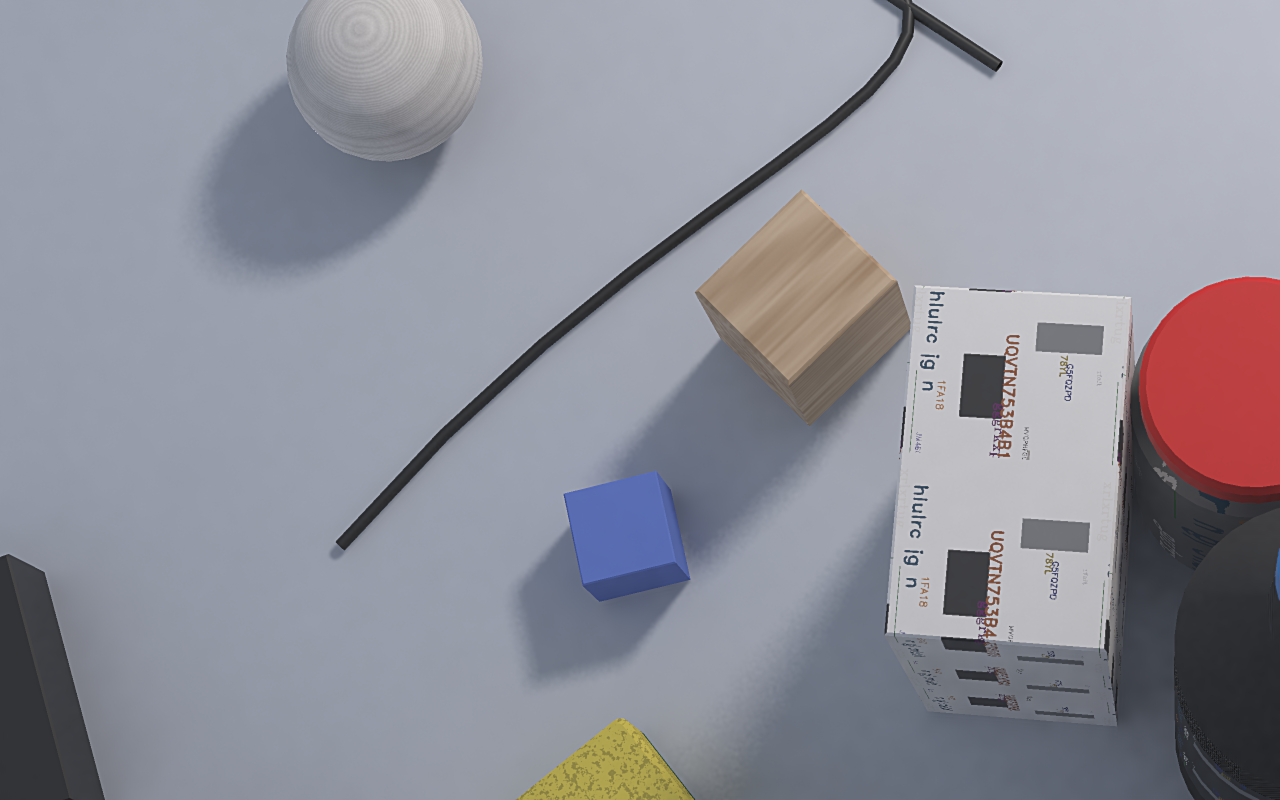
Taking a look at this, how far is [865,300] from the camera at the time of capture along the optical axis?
0.972 m

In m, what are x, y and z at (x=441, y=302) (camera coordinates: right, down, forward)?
(-0.068, -0.034, 1.059)

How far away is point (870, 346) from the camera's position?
39.66 inches

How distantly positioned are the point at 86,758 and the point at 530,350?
0.665 feet

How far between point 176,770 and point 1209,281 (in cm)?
38.2

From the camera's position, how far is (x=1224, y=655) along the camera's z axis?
77.5 cm

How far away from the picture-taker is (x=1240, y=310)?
34.53 inches

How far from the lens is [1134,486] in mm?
1004

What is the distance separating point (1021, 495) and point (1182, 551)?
13.6 centimetres

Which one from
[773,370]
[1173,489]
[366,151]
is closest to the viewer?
[1173,489]

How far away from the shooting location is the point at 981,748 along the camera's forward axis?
992mm

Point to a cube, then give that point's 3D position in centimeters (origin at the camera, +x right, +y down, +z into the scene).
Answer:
(626, 536), at (-0.4, 4.4, 99.6)

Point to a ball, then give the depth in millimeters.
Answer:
(384, 73), 1015 millimeters

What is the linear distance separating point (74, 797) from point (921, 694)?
0.916ft

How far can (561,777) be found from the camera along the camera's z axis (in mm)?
979

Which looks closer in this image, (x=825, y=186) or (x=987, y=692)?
(x=987, y=692)

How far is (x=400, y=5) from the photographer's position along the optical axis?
1.019m

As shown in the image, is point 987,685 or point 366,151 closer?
point 987,685

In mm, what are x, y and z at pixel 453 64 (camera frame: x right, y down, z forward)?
(-62, -112, 1025)
